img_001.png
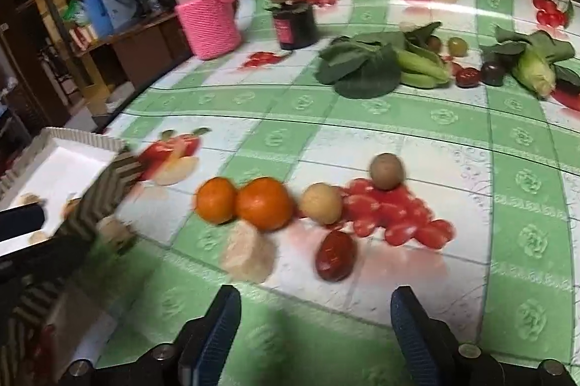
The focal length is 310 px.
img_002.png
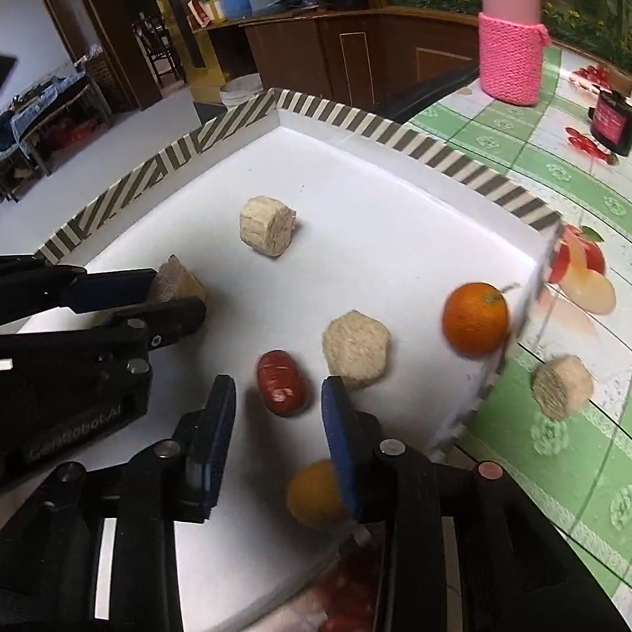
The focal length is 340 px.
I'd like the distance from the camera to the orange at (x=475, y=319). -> 11.4 cm
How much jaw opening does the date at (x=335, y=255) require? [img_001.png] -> 2.1 cm
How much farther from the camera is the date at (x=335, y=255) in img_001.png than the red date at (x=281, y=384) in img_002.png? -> 2.3 cm
